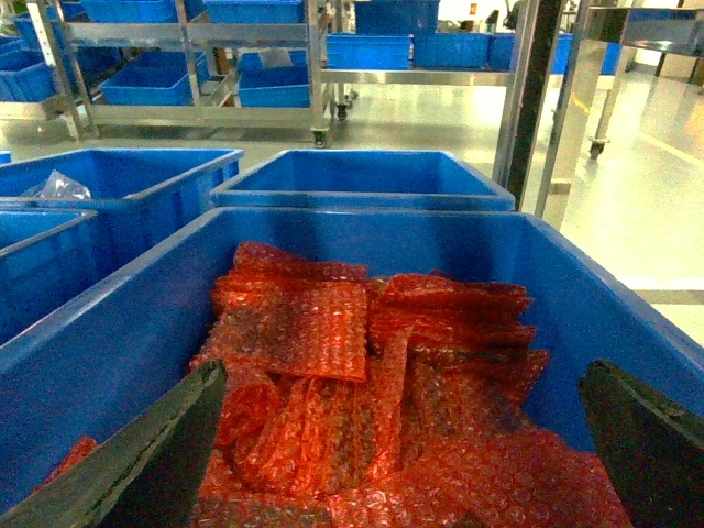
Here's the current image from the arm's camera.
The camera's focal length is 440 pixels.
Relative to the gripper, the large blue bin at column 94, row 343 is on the left.
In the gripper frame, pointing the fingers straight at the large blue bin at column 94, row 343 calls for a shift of 16.9 centimeters to the left and 9.7 centimeters down.
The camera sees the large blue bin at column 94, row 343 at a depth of 26.2 centimeters.
